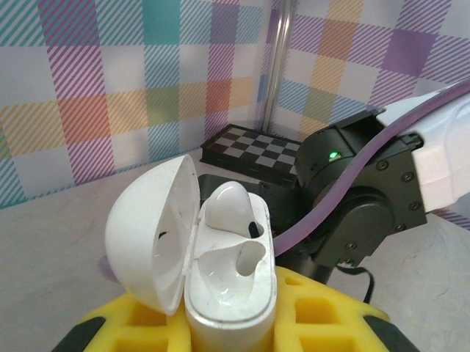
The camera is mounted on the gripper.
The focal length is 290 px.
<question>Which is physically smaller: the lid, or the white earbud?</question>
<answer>the white earbud</answer>
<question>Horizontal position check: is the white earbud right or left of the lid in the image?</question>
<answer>right</answer>
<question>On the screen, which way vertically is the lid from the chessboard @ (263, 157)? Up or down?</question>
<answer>down</answer>
